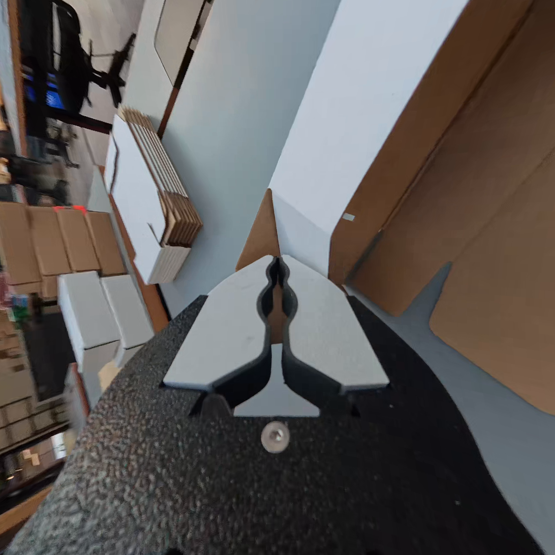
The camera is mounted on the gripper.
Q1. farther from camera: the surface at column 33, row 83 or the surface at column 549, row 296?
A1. the surface at column 33, row 83

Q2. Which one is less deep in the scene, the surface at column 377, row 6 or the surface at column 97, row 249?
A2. the surface at column 377, row 6

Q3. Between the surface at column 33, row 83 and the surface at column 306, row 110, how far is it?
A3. 2.097 metres

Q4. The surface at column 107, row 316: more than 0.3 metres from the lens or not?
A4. yes

